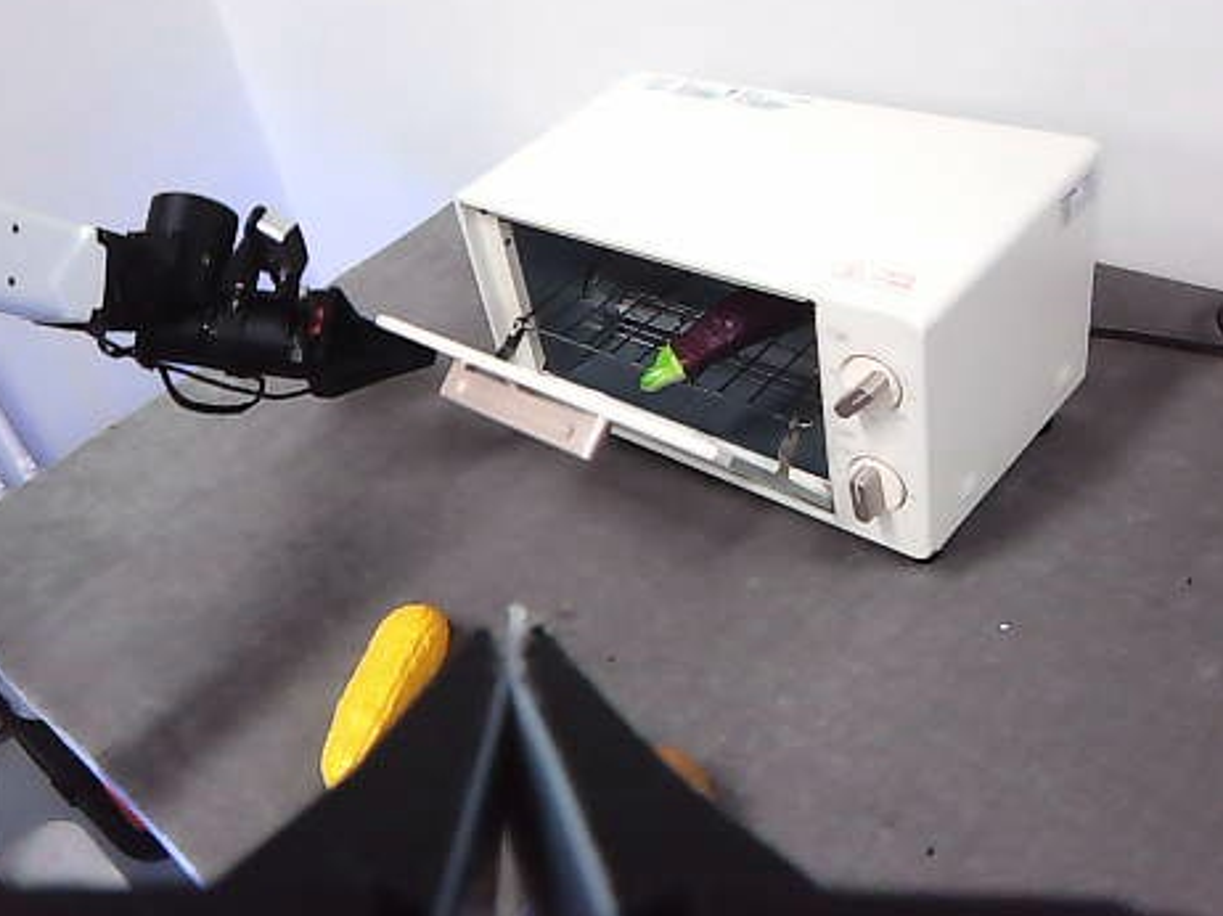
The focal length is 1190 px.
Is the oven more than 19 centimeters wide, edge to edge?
Yes
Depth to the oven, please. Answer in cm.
~68.3 centimeters
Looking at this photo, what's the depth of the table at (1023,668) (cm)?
~67.4 centimeters
